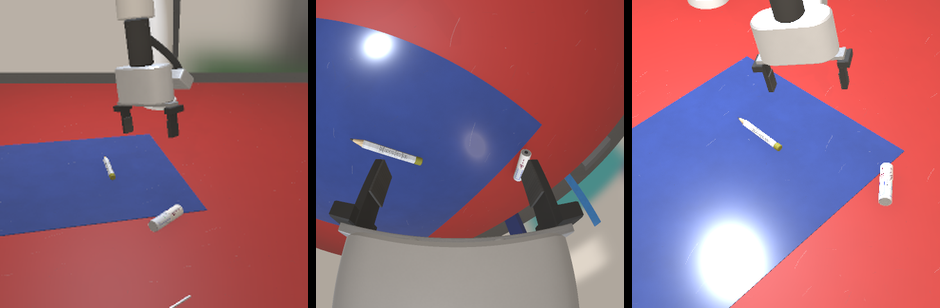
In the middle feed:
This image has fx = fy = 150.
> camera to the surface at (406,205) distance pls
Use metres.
0.266 metres.
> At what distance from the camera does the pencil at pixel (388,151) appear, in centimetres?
16.5 centimetres.
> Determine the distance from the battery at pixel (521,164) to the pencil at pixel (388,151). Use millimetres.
202 millimetres.
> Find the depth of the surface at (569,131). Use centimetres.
25.3 centimetres.
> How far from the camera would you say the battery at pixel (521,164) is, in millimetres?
244 millimetres.
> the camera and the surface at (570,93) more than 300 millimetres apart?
No.
